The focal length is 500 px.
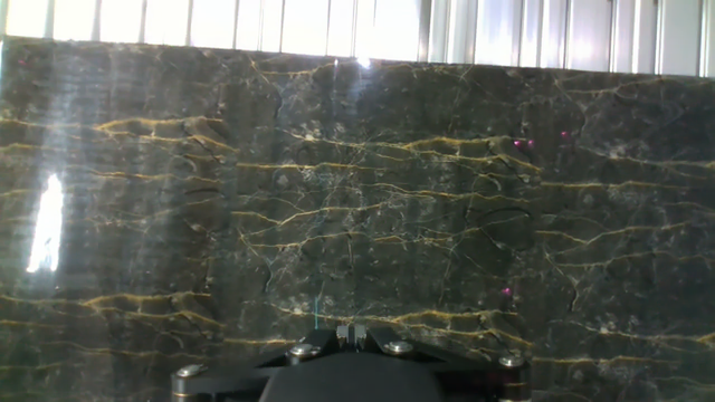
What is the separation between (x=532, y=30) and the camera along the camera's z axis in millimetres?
435

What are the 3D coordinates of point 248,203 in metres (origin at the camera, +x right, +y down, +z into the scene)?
(-0.094, 0.006, 0.424)

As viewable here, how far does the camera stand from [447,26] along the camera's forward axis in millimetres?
434

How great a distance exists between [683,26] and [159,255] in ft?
1.601

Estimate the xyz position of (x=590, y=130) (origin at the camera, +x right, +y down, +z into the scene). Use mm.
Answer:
(195, -56, 430)

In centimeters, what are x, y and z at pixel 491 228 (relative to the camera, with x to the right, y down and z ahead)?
(11.0, 2.7, 42.7)

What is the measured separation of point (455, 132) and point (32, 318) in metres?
0.384

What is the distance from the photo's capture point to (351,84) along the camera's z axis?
0.430 metres

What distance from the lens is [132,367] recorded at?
16.44 inches

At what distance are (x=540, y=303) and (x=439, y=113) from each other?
181mm

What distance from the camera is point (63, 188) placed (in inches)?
16.60

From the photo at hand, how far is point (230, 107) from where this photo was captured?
42.7 cm

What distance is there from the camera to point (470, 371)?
0.119m

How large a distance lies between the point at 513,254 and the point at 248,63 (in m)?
0.276

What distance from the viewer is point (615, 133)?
16.95 inches

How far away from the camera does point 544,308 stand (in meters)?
0.426

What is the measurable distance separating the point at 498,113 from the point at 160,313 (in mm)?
330

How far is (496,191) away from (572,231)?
0.237ft
